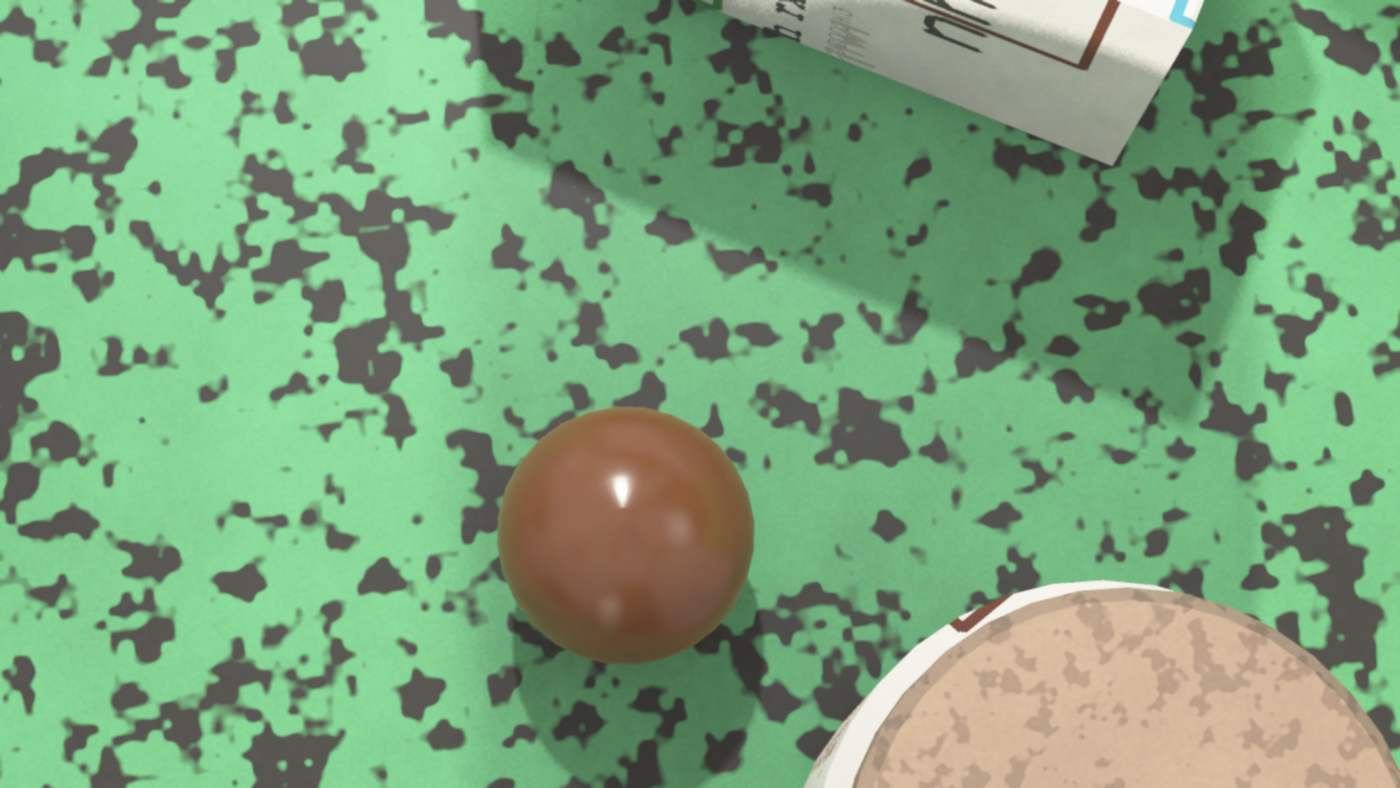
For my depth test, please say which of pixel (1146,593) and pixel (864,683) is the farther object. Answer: pixel (864,683)
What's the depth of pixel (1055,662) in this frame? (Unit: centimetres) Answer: approx. 30.4 cm
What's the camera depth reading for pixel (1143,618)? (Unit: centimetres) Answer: approx. 30.5 cm
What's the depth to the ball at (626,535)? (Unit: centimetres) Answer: approx. 37.2 cm
